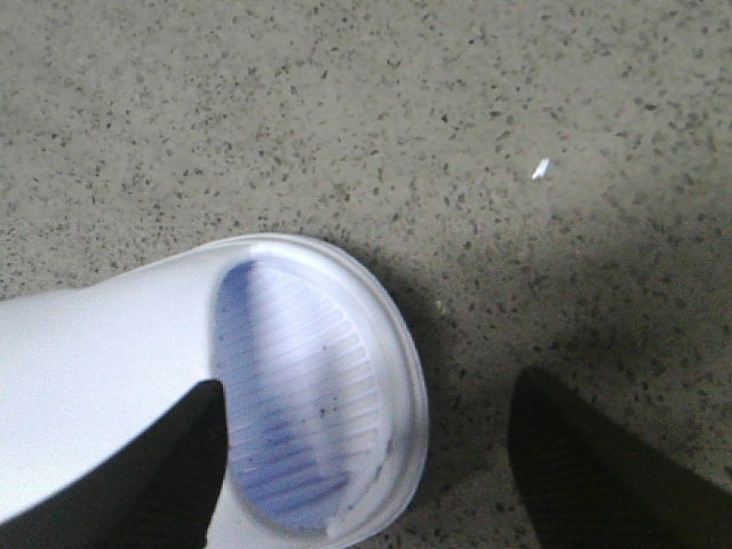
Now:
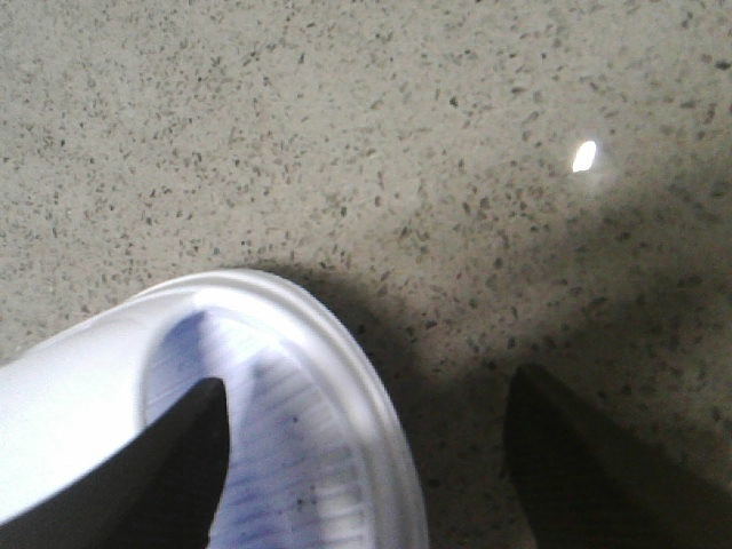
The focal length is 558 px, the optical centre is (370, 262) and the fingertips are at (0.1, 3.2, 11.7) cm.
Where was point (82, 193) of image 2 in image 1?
[122, 169]
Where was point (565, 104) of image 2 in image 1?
[530, 127]
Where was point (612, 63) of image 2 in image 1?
[568, 98]
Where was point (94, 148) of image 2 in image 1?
[137, 132]
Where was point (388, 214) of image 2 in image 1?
[383, 202]
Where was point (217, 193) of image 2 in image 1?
[242, 176]
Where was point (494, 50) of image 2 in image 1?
[480, 81]
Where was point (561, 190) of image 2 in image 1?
[521, 192]
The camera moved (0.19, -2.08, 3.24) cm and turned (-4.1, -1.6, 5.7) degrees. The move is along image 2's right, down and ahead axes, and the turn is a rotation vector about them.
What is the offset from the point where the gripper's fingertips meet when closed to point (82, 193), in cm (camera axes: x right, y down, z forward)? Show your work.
Same point in image 1: (122, 169)
Lens distortion: small
Without the rotation = (122, 169) rotated by (4.1, 1.6, -5.7) degrees = (127, 153)
Parallax in x = 127 - 82 = 45 px
Pixels from centre = 127 - 370 = -243 px
Depth = (focal length · move right - pixels from centre · move ahead) / parallax = (558 · 0.19 - (-243) · 3.24) / 45 = (106.02 - (-787.32)) / 45 = 893.34 / 45 = 19.9 cm
Right of the camera = (x - centre x) · depth / focal length = (82 - 370) · 19.9 / 558 = -10.3 cm
Down from the camera = (y - centre y) · depth / focal length = (193 - 262) · 19.9 / 558 = -2.5 cm
From the fingertips = (right, down, depth) - fingertips = (-10.3, -2.5, 19.9) - (0.1, 3.2, 11.7) = (-10.4, -5.7, 8.2) cm
Between the fingers? no
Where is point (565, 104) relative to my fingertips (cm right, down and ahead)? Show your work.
Same point in image 1: (530, 127)
Lens distortion: small
Without the rotation = (530, 127) rotated by (4.1, 1.6, -5.7) degrees = (534, 66)
Parallax in y = 66 - 104 = -38 px
Pixels from centre = 66 - 262 = -196 px
Depth = (focal length · move down - pixels from centre · move ahead) / parallax = (558 · (-2.08) - (-196) · 3.24) / (-38) = (-1160.64 - (-635.04)) / (-38) = -525.6 / (-38) = 13.8 cm
Right of the camera = (x - centre x) · depth / focal length = (565 - 370) · 13.8 / 558 = 4.8 cm
Down from the camera = (y - centre y) · depth / focal length = (104 - 262) · 13.8 / 558 = -3.9 cm
From the fingertips = (right, down, depth) - fingertips = (4.8, -3.9, 13.8) - (0.1, 3.2, 11.7) = (4.7, -7.1, 2.1) cm
Between the fingers? no
